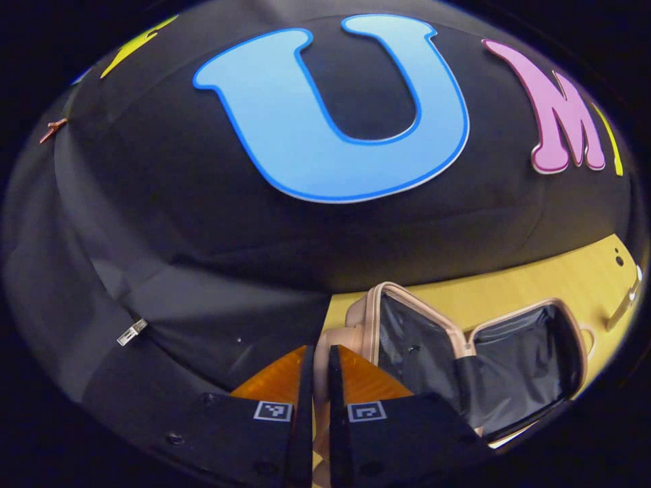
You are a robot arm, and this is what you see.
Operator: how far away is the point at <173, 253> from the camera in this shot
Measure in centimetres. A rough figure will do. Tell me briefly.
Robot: About 38 centimetres.
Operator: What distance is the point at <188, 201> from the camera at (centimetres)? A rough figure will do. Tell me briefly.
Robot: The camera is 30 centimetres from the point at <188, 201>.
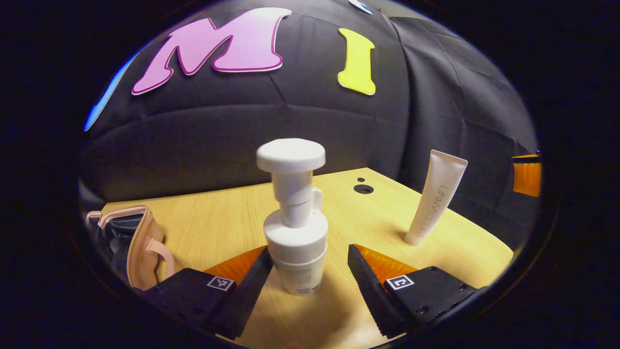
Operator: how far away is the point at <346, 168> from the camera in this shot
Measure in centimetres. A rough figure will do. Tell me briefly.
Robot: About 53 centimetres.
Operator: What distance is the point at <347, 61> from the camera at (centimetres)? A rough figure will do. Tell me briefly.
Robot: The camera is 32 centimetres from the point at <347, 61>.
